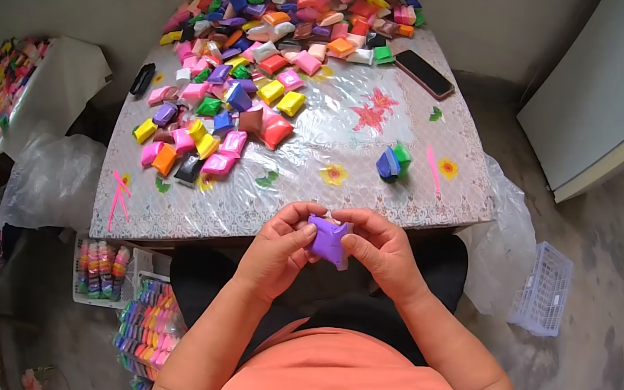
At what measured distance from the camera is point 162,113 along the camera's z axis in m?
0.53

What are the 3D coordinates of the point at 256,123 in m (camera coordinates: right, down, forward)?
(-0.110, -0.141, 0.503)

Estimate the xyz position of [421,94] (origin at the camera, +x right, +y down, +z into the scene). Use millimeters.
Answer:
(255, -244, 567)

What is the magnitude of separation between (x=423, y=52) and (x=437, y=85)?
14.7 centimetres

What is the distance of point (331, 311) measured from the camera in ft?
1.30

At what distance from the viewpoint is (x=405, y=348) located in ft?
1.04

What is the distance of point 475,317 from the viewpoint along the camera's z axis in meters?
0.97

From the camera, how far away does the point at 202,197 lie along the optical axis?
49.2cm

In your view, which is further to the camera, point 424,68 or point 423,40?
point 423,40

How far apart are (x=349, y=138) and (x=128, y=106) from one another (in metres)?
0.64

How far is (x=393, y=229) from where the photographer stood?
297mm

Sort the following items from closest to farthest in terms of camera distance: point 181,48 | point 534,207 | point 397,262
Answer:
point 397,262, point 181,48, point 534,207

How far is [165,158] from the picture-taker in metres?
0.51

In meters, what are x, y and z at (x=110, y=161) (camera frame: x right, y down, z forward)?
(-0.531, -0.095, 0.549)

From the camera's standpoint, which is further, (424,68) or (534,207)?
(534,207)

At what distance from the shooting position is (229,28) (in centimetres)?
58.2

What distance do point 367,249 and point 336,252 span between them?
0.115 ft

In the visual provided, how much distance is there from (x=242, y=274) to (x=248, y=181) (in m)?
0.23

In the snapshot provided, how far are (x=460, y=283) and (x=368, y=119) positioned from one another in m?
0.41

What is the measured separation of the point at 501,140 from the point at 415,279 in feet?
5.67

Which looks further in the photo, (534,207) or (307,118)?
(534,207)

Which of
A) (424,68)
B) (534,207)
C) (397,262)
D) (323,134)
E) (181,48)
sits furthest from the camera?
(534,207)

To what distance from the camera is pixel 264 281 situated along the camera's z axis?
298 millimetres
